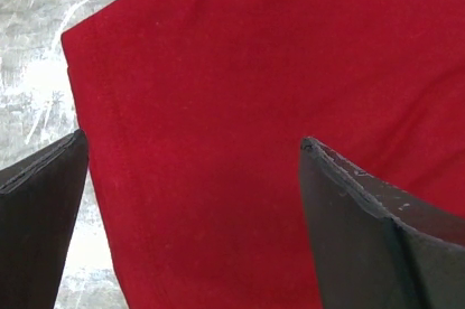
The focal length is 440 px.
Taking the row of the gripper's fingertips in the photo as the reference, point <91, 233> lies below it.
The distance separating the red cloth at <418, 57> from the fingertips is 0.232 meters.
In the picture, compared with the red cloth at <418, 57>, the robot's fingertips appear lower.
